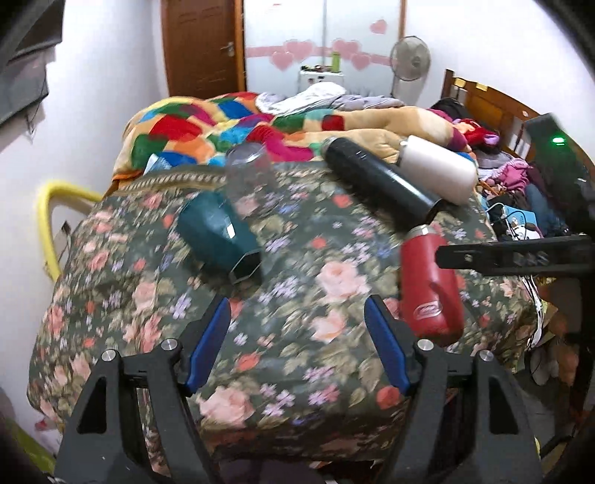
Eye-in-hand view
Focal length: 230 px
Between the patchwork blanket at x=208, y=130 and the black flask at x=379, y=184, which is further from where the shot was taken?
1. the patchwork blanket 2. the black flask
1

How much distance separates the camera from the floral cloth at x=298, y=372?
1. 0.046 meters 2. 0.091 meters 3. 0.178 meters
3

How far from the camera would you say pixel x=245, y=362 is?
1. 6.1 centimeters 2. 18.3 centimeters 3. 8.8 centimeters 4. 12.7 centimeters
2

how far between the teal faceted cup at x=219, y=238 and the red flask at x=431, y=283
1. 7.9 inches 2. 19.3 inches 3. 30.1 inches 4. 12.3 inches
1

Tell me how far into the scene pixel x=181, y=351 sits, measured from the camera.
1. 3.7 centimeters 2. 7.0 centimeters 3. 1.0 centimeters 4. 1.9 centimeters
2

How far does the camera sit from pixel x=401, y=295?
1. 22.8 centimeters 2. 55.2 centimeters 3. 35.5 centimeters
1

